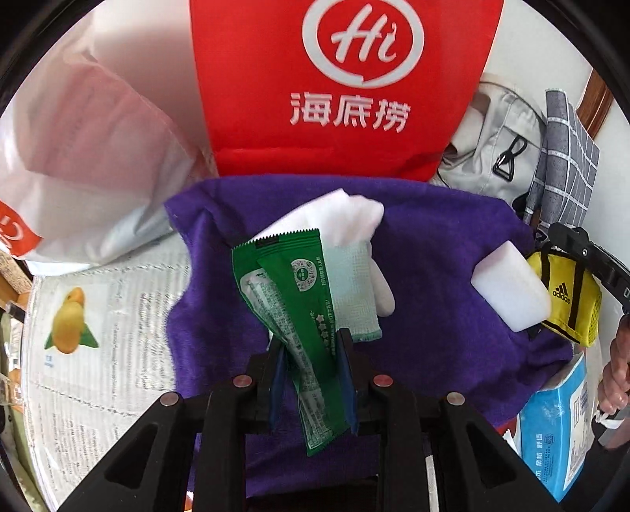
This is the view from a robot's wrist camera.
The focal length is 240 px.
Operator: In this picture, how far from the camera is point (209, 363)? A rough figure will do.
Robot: Point (209, 363) sits 120 millimetres from the camera.
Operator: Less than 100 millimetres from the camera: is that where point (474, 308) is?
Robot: no
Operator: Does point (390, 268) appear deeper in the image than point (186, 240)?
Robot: yes
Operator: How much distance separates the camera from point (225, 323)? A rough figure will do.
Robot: By my estimate, point (225, 323) is 141 millimetres from the camera.
